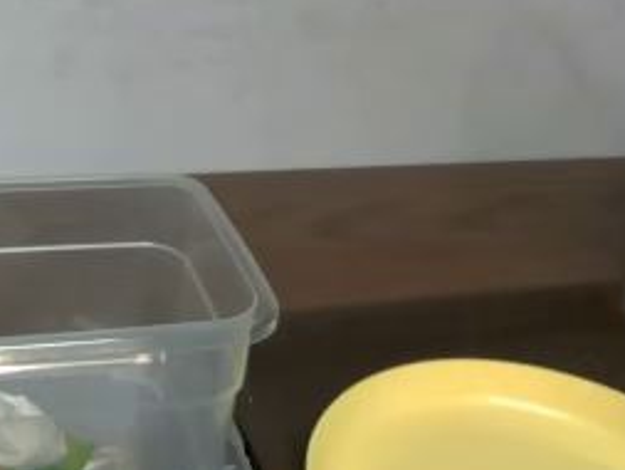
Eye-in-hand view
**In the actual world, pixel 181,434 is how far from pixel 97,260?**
4.6 in

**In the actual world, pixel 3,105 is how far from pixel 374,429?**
13.9 in

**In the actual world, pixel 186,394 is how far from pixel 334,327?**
7.7 in

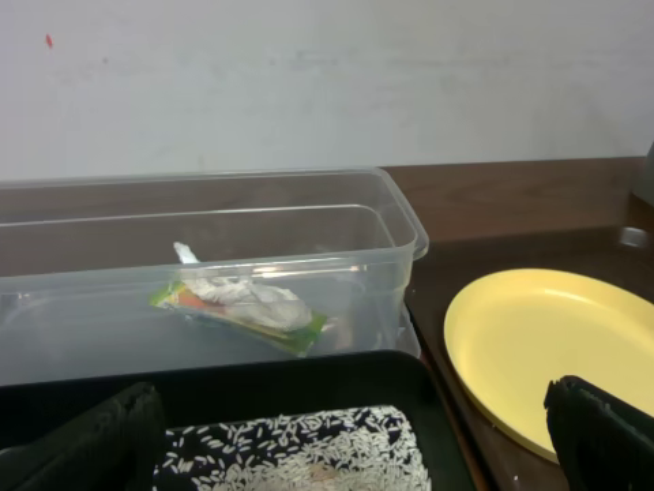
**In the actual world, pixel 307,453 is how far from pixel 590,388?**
8.2 in

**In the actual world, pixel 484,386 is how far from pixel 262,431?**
5.8 in

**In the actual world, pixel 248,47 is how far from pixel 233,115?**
3.2 in

